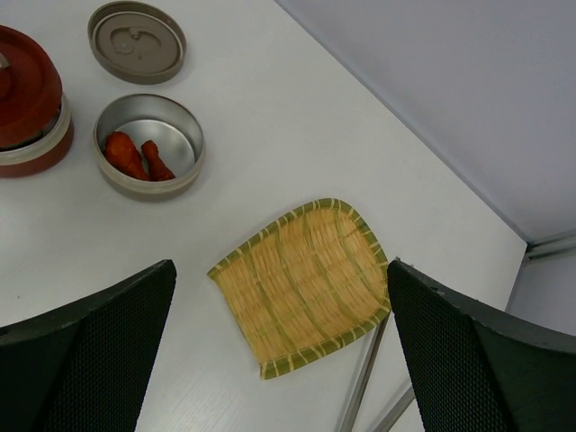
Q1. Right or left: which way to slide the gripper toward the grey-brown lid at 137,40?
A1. left

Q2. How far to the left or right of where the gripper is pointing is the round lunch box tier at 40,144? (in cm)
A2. left: 22.9

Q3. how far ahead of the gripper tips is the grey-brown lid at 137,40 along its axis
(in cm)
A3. 38.9

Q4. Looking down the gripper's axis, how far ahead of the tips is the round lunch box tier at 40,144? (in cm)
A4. 18.7

